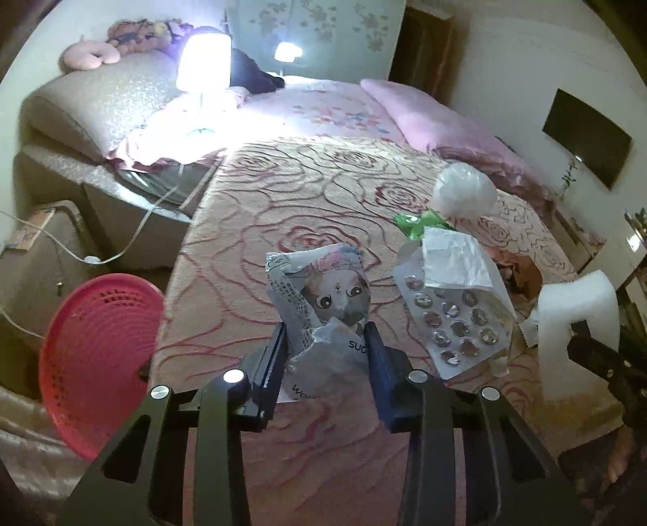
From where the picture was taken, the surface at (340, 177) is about 284 millimetres away.
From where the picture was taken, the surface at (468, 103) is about 2377 millimetres away.
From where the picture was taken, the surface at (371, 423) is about 123 millimetres away.
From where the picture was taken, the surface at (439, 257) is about 156 millimetres away.
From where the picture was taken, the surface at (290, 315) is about 111 millimetres away.
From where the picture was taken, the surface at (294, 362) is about 99 millimetres away.
